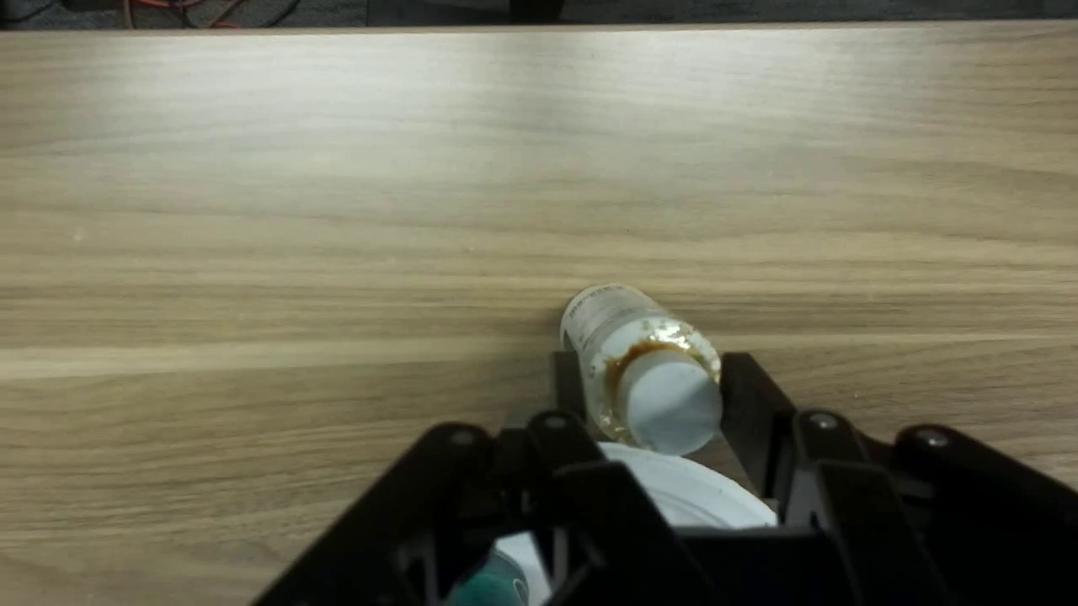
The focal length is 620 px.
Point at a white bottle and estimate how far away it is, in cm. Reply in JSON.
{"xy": [649, 360], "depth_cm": 16.8}
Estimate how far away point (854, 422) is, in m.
0.272
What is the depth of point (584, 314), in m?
0.223
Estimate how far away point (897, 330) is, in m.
0.266
